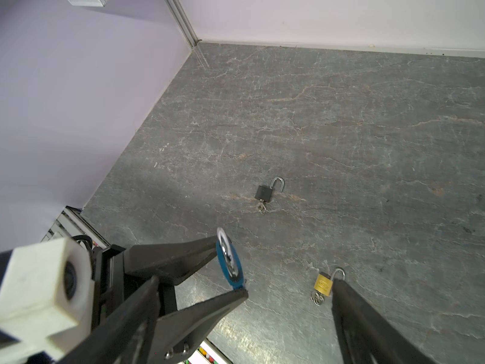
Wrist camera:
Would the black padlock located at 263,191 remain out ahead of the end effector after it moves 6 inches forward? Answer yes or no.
yes
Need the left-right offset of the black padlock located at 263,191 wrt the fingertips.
right by 4.5 centimeters
